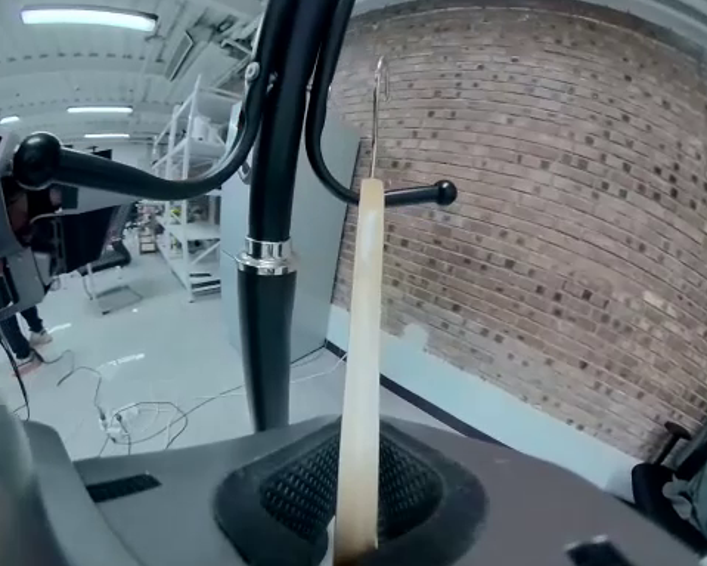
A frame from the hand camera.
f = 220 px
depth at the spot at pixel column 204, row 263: 84.6 in.
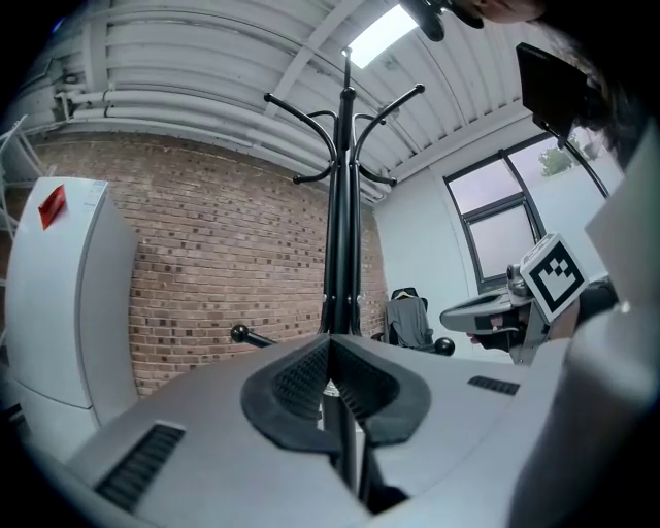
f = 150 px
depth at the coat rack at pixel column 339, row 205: 9.2 in.
